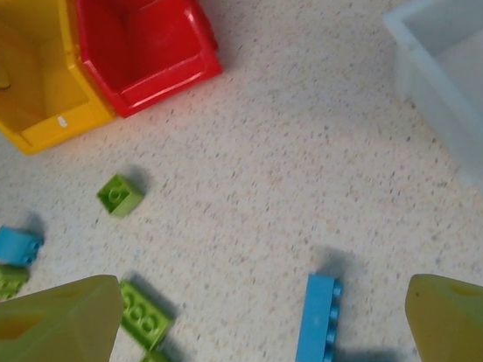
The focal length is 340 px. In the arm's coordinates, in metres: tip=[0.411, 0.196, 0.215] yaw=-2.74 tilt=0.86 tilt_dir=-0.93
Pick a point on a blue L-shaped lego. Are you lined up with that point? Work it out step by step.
Blue L-shaped lego: at (319, 323)
Going straight down, the gripper lands at: (325, 293)
Gap right in the picture ~ -0.005 m
Gap up in the picture ~ -0.020 m
Picture right, in the arm's axes = (cos(yaw), sin(yaw)) = (cos(-2.74), sin(-2.74)) = (-0.920, -0.391)
Picture up, in the arm's axes = (-sin(yaw), cos(yaw)) = (0.391, -0.920)
Move = gap right * picture right + gap up * picture up = -0.005 * (-0.920, -0.391) + (-0.020) * (0.391, -0.920) = (-0.003, 0.020) m
New position = tip + move = (0.411, 0.196) + (-0.003, 0.020) = (0.408, 0.216) m
Length of the move = sqrt((-0.003)**2 + 0.020**2) = 0.02022 m
Lined up (within 0.02 m)? 0.02022 >= 0.02, so no
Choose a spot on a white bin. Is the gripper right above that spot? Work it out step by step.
White bin: at (466, 65)
Going straight down, the gripper lands at: (325, 293)
Gap right in the picture ~ 0.137 m
Gap up in the picture ~ 0.187 m
Picture right, in the arm's axes = (cos(yaw), sin(yaw)) = (cos(-2.74), sin(-2.74)) = (-0.920, -0.391)
Picture up, in the arm's axes = (-sin(yaw), cos(yaw)) = (0.391, -0.920)
Move = gap right * picture right + gap up * picture up = 0.137 * (-0.920, -0.391) + 0.187 * (0.391, -0.920) = (-0.053, -0.226) m
New position = tip + move = (0.411, 0.196) + (-0.053, -0.226) = (0.358, -0.030) m
Length of the move = sqrt((-0.053)**2 + (-0.226)**2) = 0.232 m
Lined up (within 0.02 m)? 0.232 >= 0.02, so no
